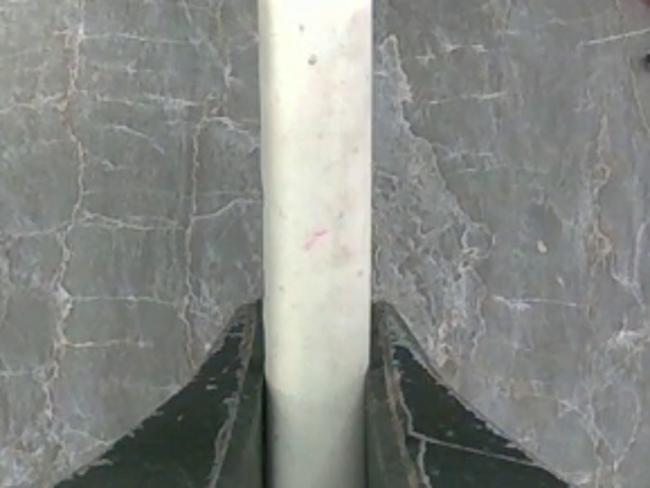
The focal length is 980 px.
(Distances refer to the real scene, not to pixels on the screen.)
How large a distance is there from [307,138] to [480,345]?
190 mm

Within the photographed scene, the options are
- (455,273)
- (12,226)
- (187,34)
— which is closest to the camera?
(12,226)

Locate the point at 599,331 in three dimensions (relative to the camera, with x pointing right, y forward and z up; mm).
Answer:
(84, 298, -27)

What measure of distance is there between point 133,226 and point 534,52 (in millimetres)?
136

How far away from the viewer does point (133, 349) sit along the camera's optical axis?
0.811ft

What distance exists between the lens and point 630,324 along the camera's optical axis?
0.302 meters

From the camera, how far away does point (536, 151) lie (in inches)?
11.69

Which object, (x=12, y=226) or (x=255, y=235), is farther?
(x=255, y=235)

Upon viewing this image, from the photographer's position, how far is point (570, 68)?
1.001ft

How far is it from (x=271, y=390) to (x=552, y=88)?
8.43 inches

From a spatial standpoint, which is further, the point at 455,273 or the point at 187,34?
the point at 455,273

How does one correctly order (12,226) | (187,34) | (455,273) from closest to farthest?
(12,226)
(187,34)
(455,273)

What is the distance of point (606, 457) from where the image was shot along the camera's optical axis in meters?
0.293

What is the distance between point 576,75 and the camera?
0.306 metres

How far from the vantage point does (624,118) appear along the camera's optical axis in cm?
31.1

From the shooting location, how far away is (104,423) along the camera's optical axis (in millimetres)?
243

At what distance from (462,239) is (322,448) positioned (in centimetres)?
17.9

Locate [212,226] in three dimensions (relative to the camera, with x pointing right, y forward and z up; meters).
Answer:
(-0.030, 0.258, 0.005)

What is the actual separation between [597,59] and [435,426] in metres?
0.240

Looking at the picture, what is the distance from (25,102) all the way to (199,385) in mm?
158

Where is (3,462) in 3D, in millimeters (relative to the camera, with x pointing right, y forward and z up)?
(-77, 233, -52)

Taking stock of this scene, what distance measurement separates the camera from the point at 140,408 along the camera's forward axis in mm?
246
